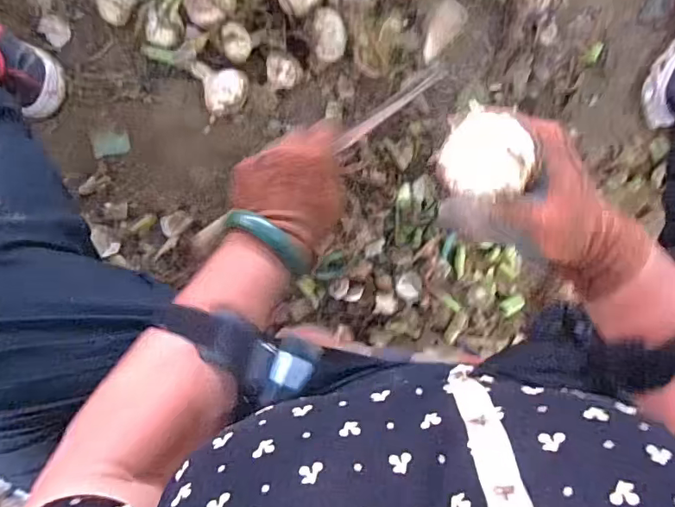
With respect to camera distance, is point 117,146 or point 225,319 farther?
point 117,146

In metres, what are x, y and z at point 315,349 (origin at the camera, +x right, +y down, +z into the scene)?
(-0.016, 0.069, 0.354)

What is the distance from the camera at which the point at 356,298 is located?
590mm

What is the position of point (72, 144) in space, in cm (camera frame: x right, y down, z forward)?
(-30.8, -12.7, 57.2)

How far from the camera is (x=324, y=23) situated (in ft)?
1.80

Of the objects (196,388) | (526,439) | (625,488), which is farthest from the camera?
(196,388)

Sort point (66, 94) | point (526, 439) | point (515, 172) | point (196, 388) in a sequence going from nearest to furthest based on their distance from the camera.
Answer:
1. point (526, 439)
2. point (515, 172)
3. point (196, 388)
4. point (66, 94)

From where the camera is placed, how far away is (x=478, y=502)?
0.602ft

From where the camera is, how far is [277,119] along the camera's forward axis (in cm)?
59.8

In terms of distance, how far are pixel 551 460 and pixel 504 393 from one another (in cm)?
4.7

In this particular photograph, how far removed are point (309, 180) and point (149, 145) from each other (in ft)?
0.99

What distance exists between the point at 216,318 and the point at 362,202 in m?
0.31

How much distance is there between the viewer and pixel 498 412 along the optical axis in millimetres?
221

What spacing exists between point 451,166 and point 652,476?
167 millimetres

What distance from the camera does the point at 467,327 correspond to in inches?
25.29

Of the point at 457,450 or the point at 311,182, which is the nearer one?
the point at 457,450

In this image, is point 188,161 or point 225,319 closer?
point 225,319

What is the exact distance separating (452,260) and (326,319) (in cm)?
17.9

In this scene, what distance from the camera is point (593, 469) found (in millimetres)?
188

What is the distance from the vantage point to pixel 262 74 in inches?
22.93

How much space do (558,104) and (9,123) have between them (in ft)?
2.06

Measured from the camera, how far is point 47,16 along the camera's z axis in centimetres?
56.4

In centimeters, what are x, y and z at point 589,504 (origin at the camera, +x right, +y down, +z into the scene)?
(9.0, 9.0, 17.6)
